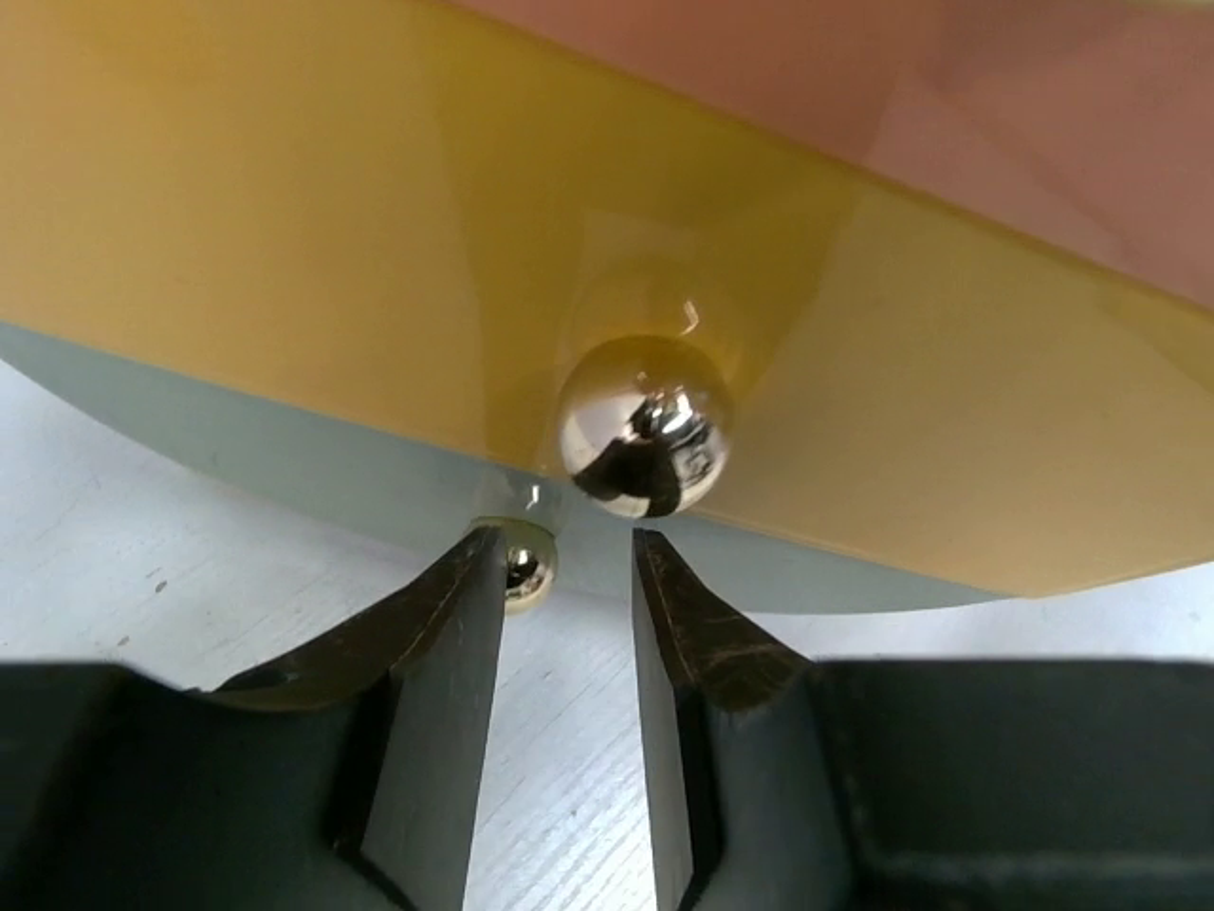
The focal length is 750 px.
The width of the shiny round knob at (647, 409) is 2 cm.
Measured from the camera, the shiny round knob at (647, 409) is 9 cm away.
